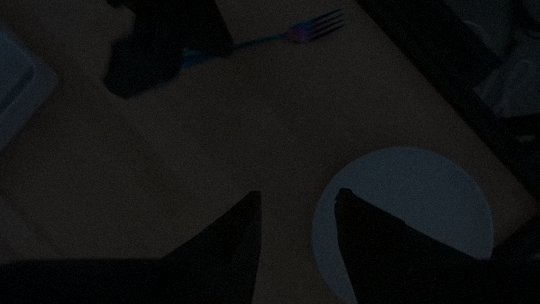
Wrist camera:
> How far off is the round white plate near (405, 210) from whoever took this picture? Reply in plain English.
0.318 meters from the camera.
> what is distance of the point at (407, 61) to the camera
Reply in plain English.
It's about 0.316 meters away.
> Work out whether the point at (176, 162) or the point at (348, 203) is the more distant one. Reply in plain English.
The point at (176, 162) sits farther back.
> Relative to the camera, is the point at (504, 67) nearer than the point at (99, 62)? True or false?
False.
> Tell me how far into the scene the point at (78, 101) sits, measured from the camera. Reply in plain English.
0.342 meters from the camera.
